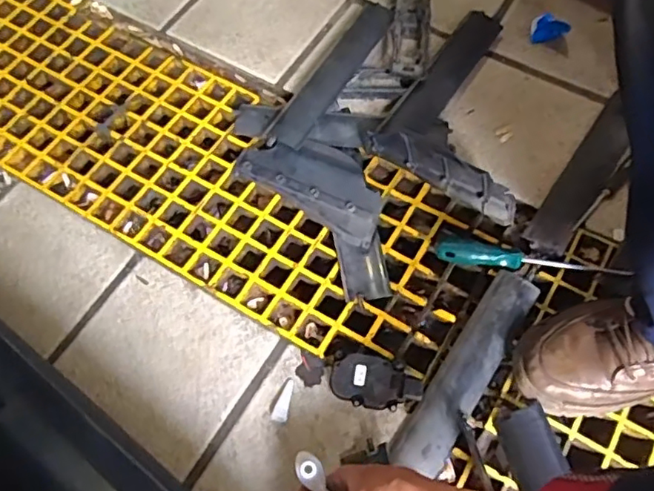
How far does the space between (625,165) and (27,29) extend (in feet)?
2.91

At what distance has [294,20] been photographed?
0.88 m

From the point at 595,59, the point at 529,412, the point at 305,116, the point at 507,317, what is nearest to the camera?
the point at 529,412

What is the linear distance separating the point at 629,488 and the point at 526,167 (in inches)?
19.61

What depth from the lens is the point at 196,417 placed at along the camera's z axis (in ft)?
2.02

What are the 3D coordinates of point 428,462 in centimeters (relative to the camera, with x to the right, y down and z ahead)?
(10.2, 21.8, 58.3)

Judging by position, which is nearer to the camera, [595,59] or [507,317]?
[507,317]

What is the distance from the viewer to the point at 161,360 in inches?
25.42

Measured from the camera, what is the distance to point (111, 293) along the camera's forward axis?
2.244 feet

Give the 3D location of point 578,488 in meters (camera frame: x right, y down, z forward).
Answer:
(0.152, 0.147, 0.351)

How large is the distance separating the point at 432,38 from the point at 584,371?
51.8cm

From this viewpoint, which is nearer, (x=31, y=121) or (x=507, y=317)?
(x=507, y=317)

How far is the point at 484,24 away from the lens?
2.783ft

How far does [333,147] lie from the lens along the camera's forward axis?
75.7cm

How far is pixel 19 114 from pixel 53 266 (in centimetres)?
26.0

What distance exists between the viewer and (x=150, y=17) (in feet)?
2.95

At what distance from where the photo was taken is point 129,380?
64.0 cm

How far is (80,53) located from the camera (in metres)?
0.87

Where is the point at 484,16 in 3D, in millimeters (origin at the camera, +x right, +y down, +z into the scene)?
(229, -333, 846)

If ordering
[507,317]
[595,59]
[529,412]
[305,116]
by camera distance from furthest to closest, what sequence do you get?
[595,59] → [305,116] → [507,317] → [529,412]

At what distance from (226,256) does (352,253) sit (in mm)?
160

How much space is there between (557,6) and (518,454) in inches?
25.70

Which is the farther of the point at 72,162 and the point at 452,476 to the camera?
the point at 72,162
